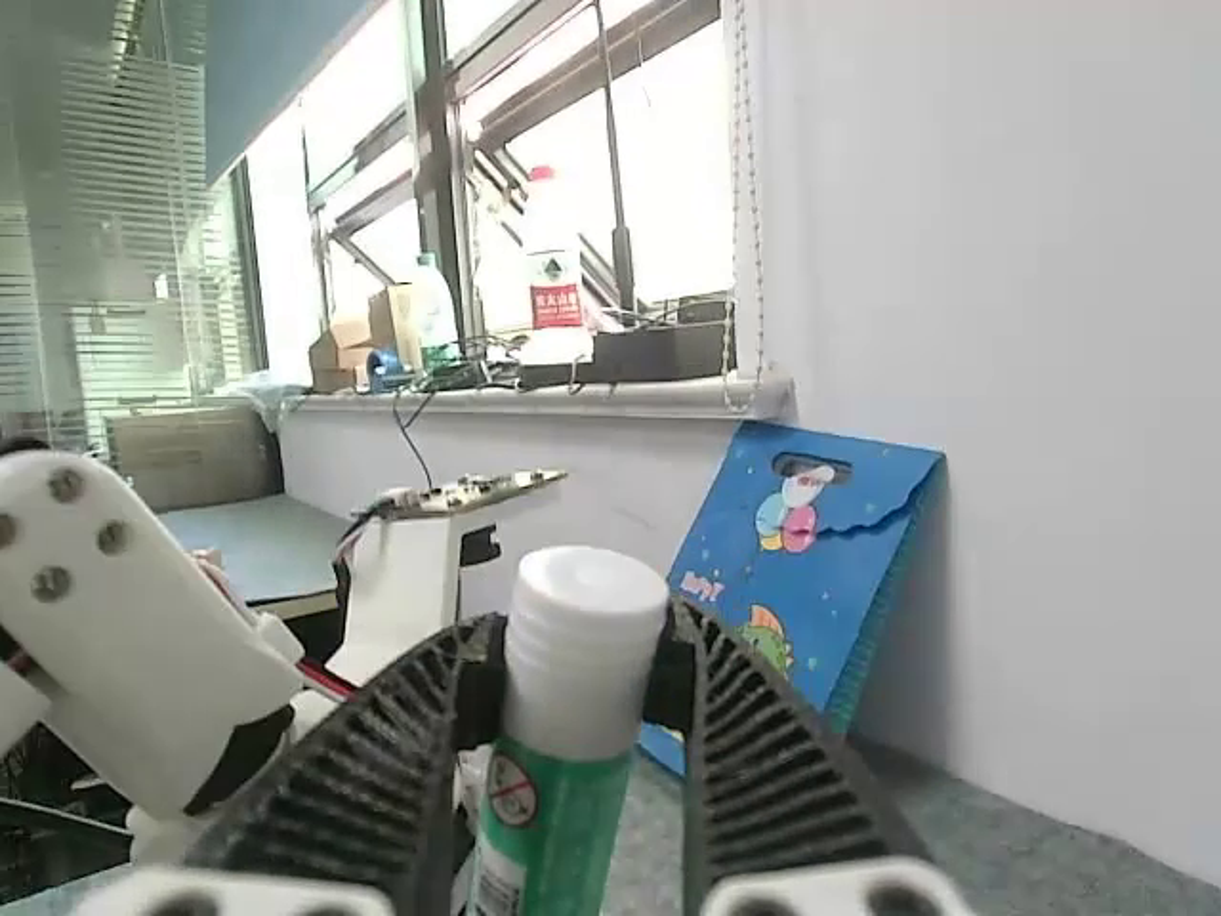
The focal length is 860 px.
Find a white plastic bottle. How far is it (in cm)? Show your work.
Location: (586, 611)
Edge pixels: (502, 725), (632, 746)
Size in pixels = √((632 - 502)² + (746 - 725)²) = 132 px
Actual size ≈ 1.8 cm
Distance = focal length × actual size / size in pixels = 860 × 1.8 / 132 = 11.7 cm
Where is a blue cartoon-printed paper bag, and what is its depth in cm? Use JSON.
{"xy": [804, 533], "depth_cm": 59.8}
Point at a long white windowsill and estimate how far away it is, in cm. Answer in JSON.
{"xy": [697, 399], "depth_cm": 72.0}
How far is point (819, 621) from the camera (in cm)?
55.7
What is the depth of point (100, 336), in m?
2.253
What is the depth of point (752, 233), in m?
0.668
